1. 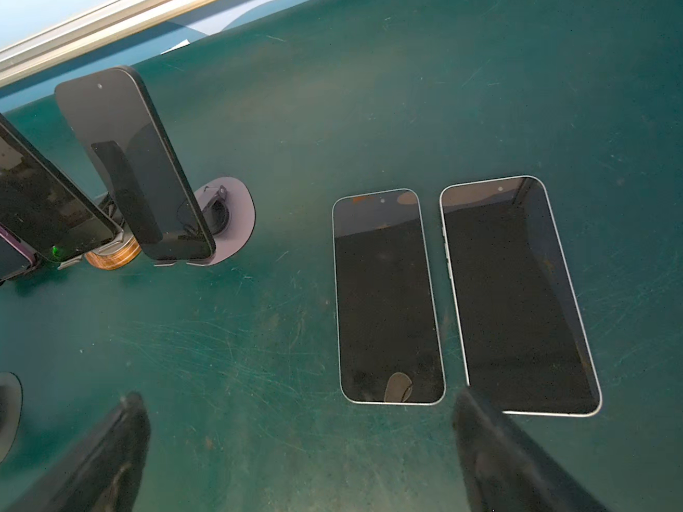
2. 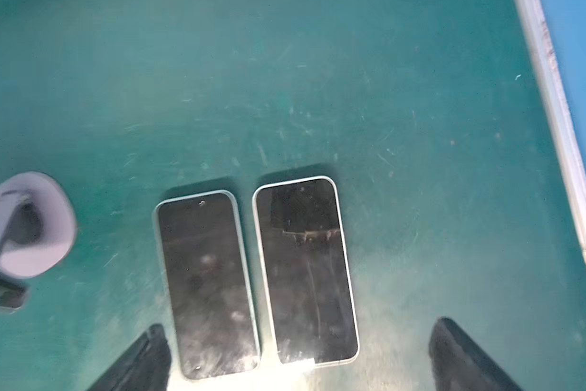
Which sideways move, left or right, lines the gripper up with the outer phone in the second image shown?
Left.
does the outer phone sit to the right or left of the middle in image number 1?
Right.
